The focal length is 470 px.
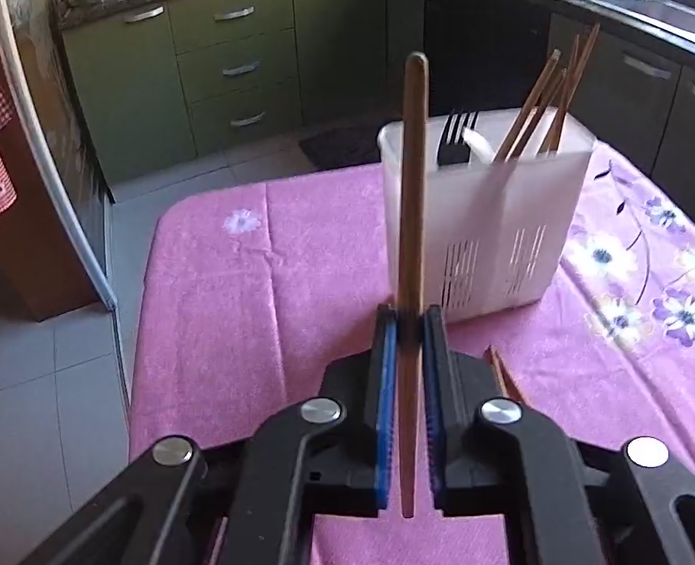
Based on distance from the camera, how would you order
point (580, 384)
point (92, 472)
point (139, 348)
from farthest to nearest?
point (92, 472)
point (139, 348)
point (580, 384)

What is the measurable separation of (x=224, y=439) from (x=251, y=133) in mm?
1714

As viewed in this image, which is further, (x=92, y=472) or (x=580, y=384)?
(x=92, y=472)

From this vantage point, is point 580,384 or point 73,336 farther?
point 73,336

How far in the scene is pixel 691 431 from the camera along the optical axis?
0.280 meters

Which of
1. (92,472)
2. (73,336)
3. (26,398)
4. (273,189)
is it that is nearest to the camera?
(273,189)

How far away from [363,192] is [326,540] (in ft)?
1.206

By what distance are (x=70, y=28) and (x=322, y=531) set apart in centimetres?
167.3

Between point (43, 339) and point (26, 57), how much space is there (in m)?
0.852

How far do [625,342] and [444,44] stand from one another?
141.1 cm

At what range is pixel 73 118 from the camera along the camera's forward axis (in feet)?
4.717

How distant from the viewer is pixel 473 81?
1.396m

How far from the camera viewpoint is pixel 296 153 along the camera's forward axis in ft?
6.372

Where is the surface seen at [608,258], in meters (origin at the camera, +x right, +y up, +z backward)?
(0.258, 0.017, -0.418)

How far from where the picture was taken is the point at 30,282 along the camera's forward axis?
1229 mm

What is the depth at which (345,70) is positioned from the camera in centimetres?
181.6

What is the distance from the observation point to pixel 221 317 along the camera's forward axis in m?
0.408

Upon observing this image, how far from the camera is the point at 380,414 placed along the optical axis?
0.085 m

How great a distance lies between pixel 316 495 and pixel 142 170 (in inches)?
75.94

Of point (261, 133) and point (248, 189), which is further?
point (261, 133)

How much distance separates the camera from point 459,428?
8.2cm

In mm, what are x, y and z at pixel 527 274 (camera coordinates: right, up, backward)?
(144, 4, -359)

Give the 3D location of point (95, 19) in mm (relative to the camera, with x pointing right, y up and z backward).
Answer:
(-905, 842, -1261)
